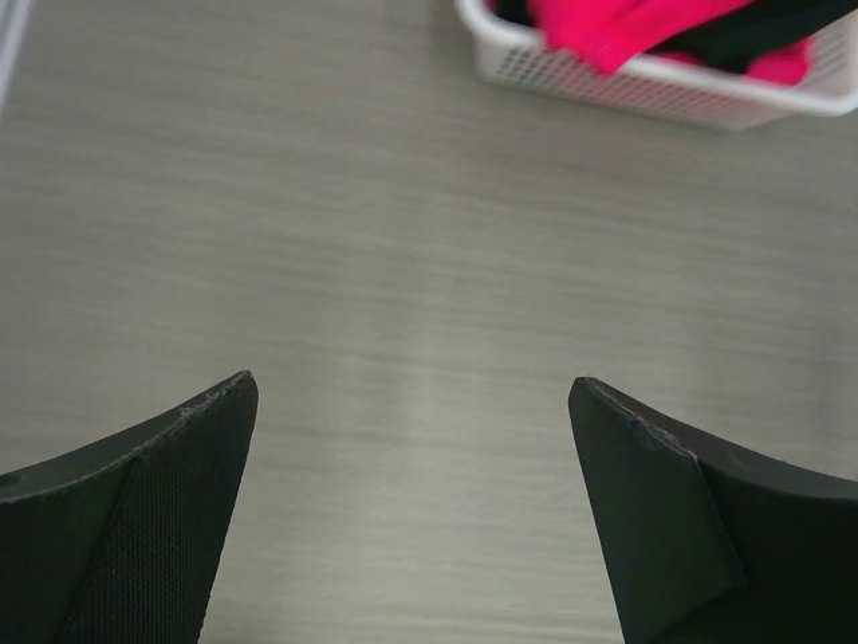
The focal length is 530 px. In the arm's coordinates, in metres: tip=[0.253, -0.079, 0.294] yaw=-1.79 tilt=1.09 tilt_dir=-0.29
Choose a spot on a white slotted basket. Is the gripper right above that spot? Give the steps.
White slotted basket: at (650, 86)
Where the gripper would land: (372, 419)
Gap right in the picture ≈ 0.222 m
Gap up in the picture ≈ 0.273 m
Picture right, in the arm's axes = (cos(yaw), sin(yaw)) = (cos(-1.79), sin(-1.79)) = (-0.217, -0.976)
Picture up, in the arm's axes = (-sin(yaw), cos(yaw)) = (0.976, -0.217)
Move = gap right · picture right + gap up · picture up = 0.222 · (-0.217, -0.976) + 0.273 · (0.976, -0.217) = (0.218, -0.276) m
New position = tip + move = (0.253, -0.079) + (0.218, -0.276) = (0.471, -0.355) m
Distance to move = √(0.218² + (-0.276)²) = 0.352 m
Lined up (within 0.02 m)? 0.352 ≥ 0.02, so no
